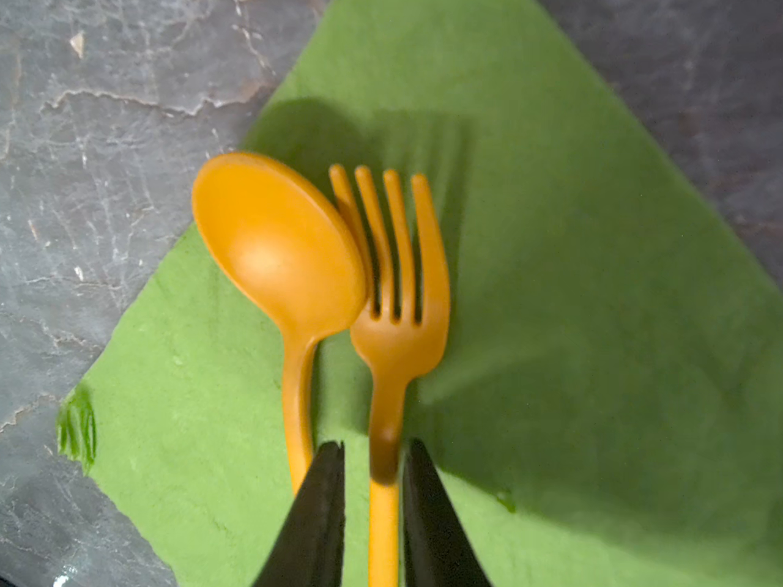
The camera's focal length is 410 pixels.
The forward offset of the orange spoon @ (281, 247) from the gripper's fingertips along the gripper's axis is 0.6 in.
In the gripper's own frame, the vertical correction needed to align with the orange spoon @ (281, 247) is 1.8 in up.
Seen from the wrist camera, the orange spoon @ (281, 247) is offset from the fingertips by 0.7 in to the left.
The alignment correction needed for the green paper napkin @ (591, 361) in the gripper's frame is 1.7 in to the right and 1.2 in up.
